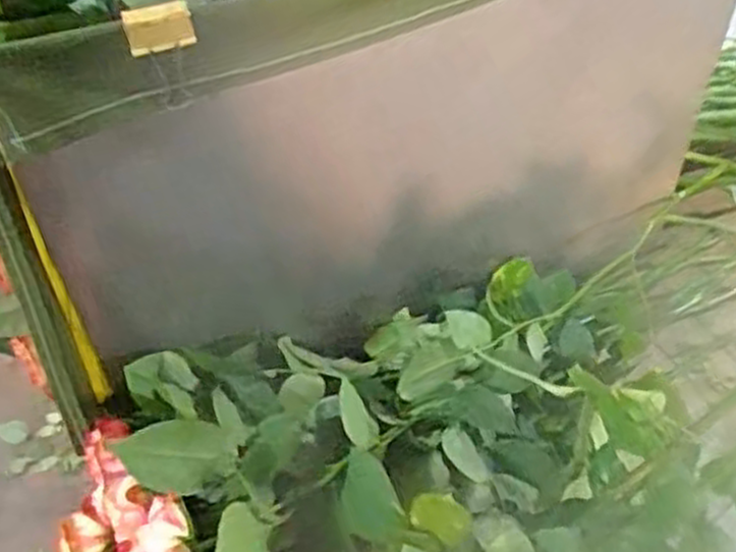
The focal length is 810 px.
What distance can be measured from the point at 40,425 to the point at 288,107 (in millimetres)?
1364

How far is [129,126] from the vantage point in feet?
1.405

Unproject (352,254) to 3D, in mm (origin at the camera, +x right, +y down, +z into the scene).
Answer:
(-11, -16, 585)

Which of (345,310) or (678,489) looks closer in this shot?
(678,489)

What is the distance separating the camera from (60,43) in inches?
15.04

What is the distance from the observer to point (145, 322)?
21.89 inches

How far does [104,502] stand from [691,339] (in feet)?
1.691

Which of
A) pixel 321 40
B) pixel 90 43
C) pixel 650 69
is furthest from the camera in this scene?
pixel 650 69

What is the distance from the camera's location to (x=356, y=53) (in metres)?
0.446

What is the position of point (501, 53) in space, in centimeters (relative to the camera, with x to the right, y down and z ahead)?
(8.2, -13.7, 49.0)

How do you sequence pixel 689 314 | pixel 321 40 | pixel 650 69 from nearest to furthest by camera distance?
pixel 321 40 → pixel 650 69 → pixel 689 314

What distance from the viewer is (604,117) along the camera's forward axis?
58.2 cm

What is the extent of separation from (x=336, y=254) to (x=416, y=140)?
4.18 inches

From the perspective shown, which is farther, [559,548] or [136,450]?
[136,450]

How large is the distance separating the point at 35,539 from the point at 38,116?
123.0 cm

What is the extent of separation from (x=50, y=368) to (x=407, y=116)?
0.947 feet

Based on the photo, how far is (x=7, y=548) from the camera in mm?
1428

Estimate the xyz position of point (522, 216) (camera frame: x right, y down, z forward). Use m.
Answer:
(0.122, -0.047, 0.635)

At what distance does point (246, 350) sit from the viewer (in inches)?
24.06

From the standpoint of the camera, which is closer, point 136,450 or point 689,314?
point 136,450

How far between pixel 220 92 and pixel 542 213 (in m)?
0.308

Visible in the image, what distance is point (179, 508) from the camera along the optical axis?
50.5 cm

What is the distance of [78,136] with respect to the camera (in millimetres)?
417
